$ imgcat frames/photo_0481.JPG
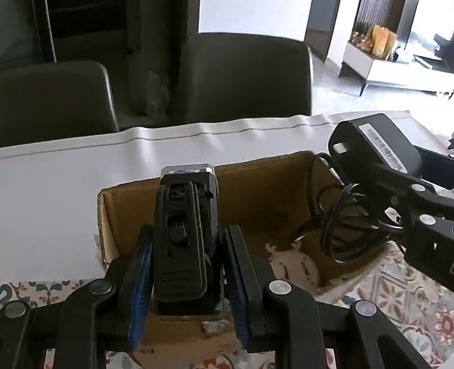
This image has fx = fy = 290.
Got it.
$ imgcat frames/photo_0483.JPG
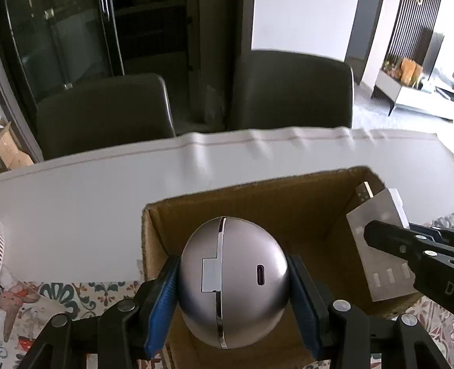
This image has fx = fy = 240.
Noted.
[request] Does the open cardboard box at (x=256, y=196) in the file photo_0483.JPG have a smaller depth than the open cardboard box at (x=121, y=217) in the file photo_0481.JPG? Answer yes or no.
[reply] yes
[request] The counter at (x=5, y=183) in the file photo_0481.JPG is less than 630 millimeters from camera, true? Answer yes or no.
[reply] yes
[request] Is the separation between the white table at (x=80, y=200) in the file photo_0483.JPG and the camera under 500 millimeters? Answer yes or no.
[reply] yes
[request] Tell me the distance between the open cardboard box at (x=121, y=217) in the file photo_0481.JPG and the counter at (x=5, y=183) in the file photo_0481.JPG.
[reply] 315 millimeters
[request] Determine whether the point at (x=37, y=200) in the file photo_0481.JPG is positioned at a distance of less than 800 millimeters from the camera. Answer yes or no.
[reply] yes
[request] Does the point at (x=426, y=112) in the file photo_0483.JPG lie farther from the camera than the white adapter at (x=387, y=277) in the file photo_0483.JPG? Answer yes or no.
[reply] yes
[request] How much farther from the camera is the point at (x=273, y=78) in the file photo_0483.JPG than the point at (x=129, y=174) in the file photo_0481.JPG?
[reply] 162 millimeters
